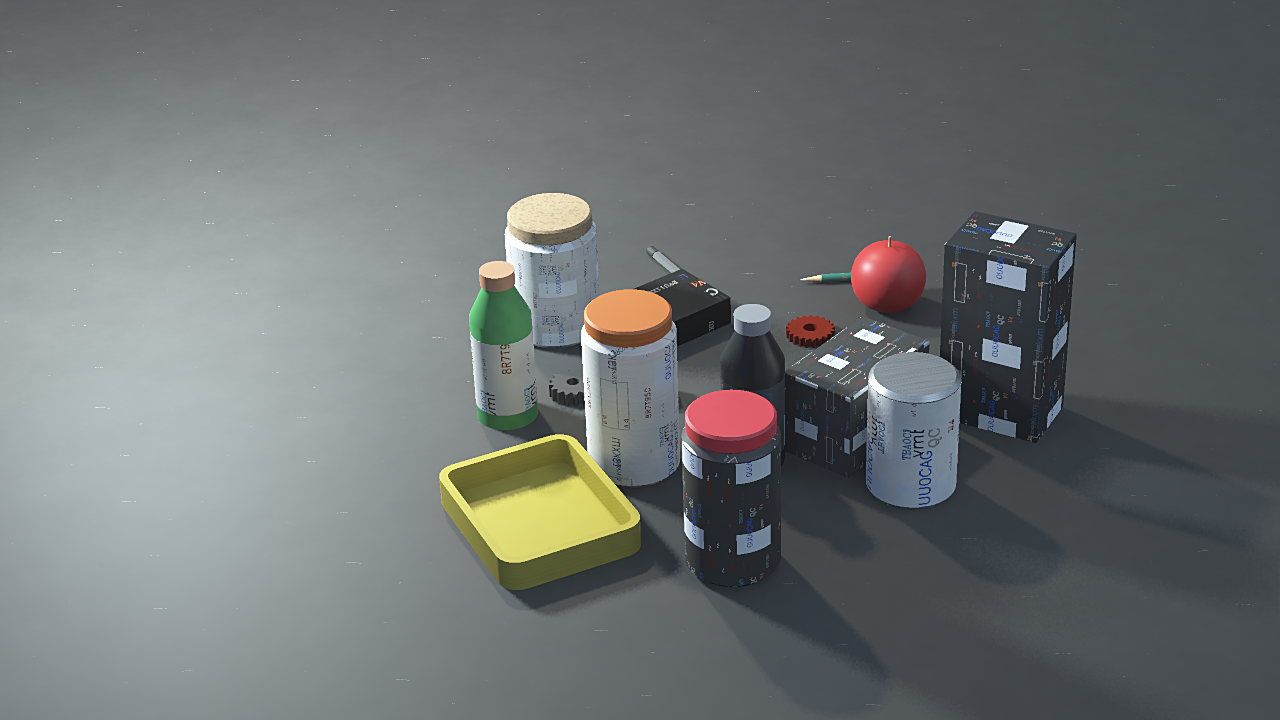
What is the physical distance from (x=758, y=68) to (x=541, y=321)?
2.133 ft

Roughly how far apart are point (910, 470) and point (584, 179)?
0.67 metres

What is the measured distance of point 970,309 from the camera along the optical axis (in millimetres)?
1858

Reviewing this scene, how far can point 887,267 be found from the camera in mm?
2044

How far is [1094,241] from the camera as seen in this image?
218.7 centimetres

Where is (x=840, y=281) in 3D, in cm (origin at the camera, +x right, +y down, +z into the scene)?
(19.2, -7.5, 213.2)

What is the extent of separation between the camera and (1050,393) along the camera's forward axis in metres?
1.89

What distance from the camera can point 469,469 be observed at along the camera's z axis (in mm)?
1848

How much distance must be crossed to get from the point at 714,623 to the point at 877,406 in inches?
8.88

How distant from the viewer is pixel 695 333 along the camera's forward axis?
6.732 ft

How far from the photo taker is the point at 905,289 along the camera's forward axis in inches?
80.59

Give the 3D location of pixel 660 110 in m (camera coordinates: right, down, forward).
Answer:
(0.023, -0.277, 2.474)

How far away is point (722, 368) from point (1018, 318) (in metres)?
0.25

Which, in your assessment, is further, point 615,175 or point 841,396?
point 615,175

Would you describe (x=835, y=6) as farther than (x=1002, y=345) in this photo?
Yes

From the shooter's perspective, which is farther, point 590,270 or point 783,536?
point 590,270

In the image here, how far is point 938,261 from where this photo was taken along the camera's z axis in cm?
216.3
